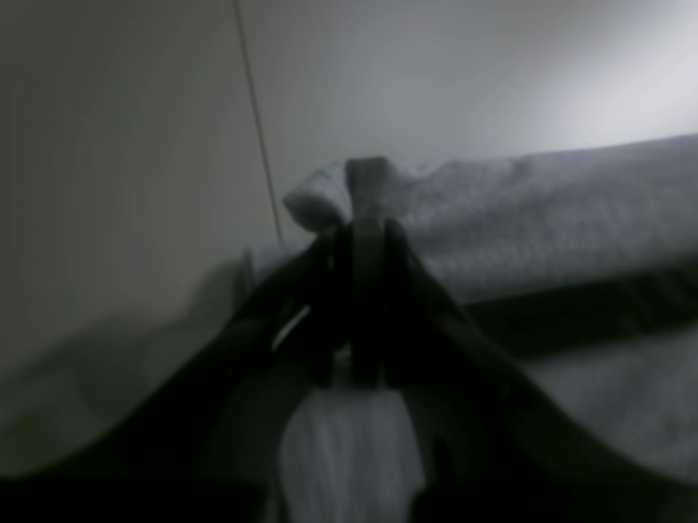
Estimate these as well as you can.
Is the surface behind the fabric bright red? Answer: No, it's pale grey or white.
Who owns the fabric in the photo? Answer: The photo can't show who owns it.
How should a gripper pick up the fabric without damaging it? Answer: Pinch a raised fold gently and lift slowly so that it doesn't snag or stretch.
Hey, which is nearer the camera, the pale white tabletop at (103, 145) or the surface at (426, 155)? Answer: The pale white tabletop at (103, 145) is closer.
